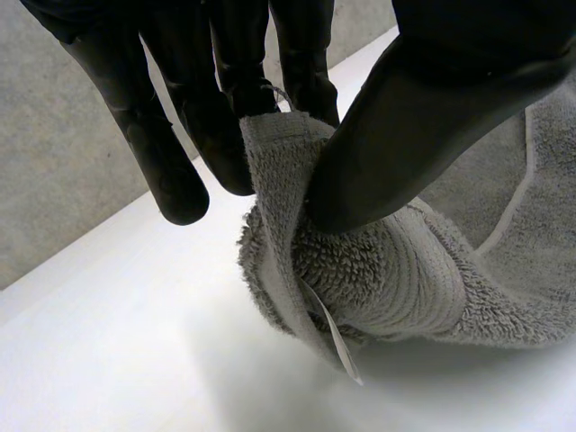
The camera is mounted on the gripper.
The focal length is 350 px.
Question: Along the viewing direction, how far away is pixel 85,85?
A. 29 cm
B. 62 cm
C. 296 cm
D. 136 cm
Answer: B. 62 cm

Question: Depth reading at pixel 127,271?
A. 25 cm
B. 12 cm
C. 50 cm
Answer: C. 50 cm

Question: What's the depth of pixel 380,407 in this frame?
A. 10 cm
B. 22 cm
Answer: B. 22 cm

